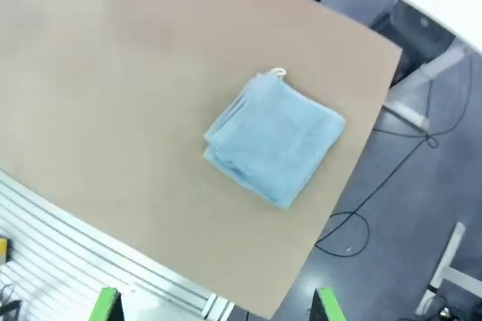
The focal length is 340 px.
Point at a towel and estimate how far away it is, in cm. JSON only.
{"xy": [272, 137], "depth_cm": 54.0}
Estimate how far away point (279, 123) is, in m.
0.541
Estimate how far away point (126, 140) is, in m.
0.613
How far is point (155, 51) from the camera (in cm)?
60.1
